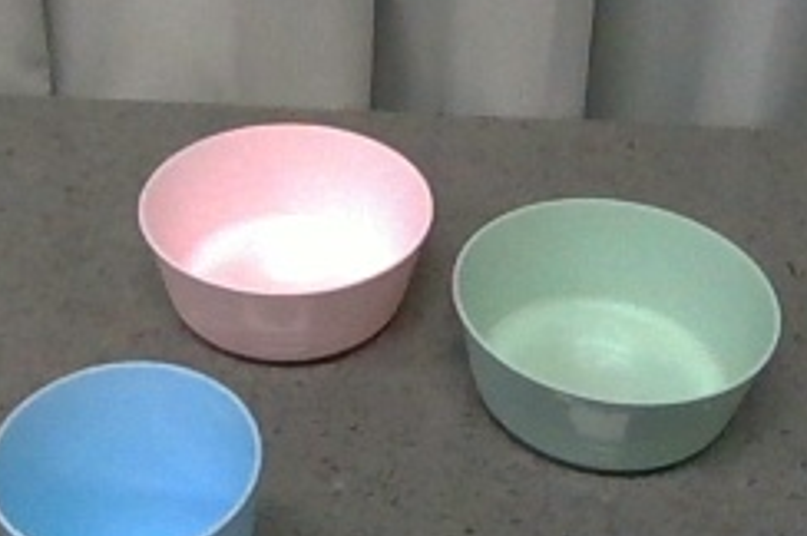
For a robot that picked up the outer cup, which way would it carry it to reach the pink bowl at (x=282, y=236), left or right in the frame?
right
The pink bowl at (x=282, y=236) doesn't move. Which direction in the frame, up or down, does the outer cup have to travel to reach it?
up
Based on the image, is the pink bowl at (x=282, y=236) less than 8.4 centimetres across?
nope
